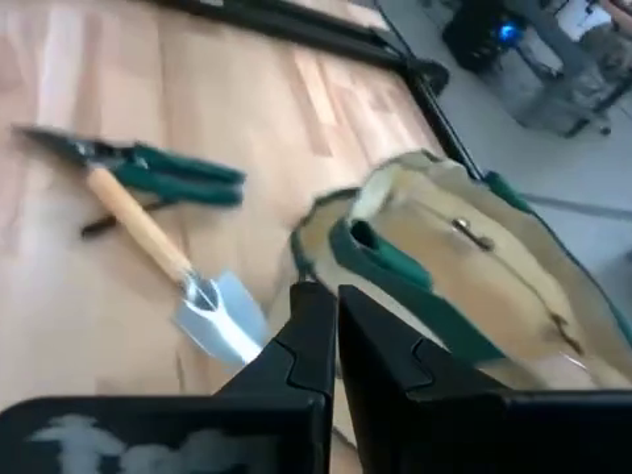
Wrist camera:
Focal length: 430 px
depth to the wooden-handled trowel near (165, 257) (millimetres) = 275
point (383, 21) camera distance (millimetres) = 711
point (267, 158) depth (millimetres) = 398
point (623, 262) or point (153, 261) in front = point (153, 261)
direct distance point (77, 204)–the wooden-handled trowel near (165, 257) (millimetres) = 74
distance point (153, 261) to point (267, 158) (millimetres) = 158
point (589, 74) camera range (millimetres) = 2854
